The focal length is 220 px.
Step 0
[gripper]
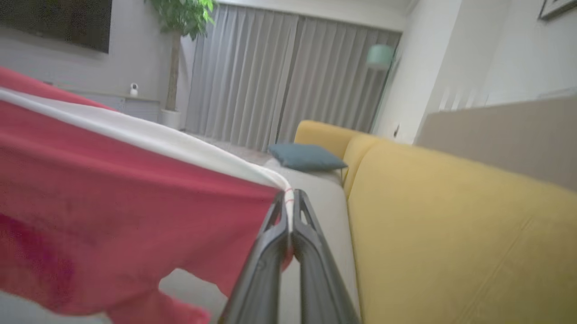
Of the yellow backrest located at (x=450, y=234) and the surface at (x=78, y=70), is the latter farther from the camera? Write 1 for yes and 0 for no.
1
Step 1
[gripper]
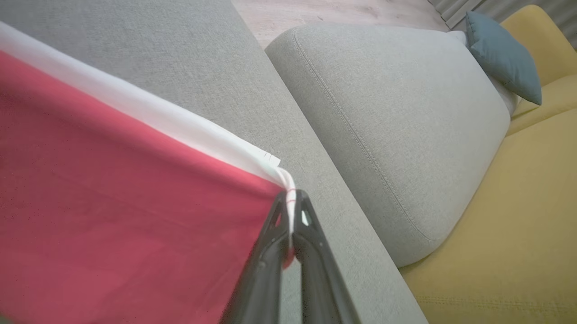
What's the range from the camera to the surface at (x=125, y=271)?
0.15 metres.
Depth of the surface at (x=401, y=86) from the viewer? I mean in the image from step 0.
2.16 metres.
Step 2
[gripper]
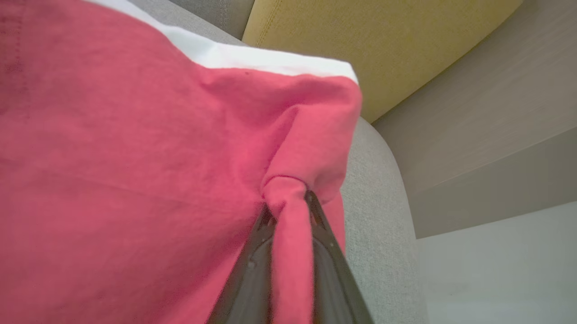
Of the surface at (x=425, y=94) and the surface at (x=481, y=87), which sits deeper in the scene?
The surface at (x=425, y=94).
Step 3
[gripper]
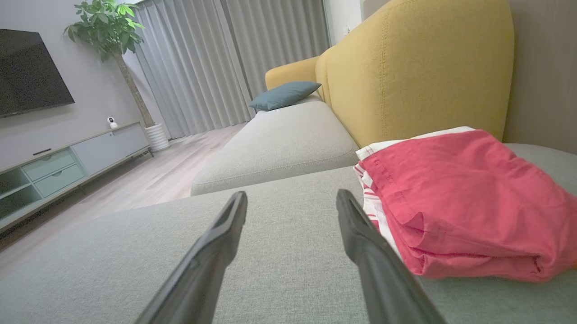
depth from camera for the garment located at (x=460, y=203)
0.19 metres.
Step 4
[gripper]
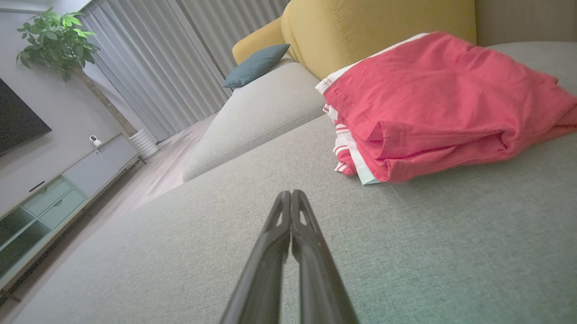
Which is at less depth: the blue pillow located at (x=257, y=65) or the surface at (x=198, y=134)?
The blue pillow located at (x=257, y=65).
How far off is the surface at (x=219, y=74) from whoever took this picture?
3.44 metres.
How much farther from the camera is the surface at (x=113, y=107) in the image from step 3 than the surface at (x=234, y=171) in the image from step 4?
2.49 metres.
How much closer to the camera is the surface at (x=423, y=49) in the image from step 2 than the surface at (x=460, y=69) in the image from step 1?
0.46 metres.
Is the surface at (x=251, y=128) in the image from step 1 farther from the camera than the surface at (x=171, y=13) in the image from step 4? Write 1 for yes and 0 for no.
0
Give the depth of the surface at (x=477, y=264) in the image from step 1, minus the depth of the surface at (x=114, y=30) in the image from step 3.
-2.27 metres.
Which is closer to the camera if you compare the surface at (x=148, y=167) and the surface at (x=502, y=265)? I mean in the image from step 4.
The surface at (x=502, y=265).
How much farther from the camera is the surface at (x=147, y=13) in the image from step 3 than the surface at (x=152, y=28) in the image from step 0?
0.53 metres.
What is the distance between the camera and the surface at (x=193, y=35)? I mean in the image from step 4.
3.14 metres.
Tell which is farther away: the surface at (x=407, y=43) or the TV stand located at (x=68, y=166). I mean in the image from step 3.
The TV stand located at (x=68, y=166).
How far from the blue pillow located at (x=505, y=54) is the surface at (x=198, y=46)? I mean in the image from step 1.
1.45 metres.
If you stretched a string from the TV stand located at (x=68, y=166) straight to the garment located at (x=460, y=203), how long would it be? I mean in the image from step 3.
2.74 metres.
